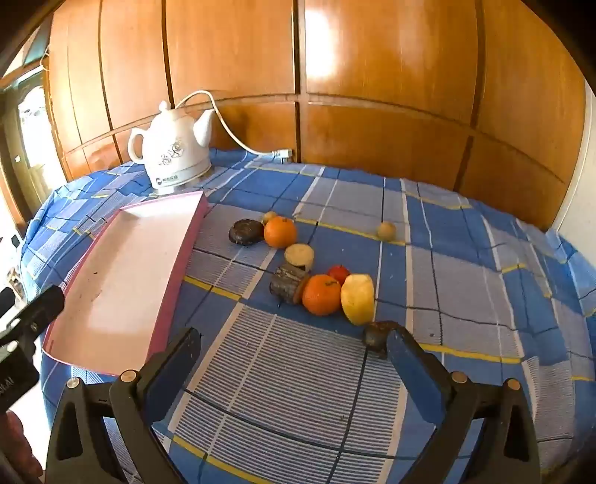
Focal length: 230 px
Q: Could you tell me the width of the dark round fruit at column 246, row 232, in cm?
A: Just about 4.4 centimeters.
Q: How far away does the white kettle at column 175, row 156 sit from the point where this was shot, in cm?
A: 37.7 centimeters, roughly.
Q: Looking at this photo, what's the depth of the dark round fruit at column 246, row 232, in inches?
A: Roughly 11.1 inches from the viewpoint.
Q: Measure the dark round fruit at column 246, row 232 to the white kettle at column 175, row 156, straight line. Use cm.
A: roughly 26.2 centimeters
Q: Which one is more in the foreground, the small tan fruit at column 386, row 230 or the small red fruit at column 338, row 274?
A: the small red fruit
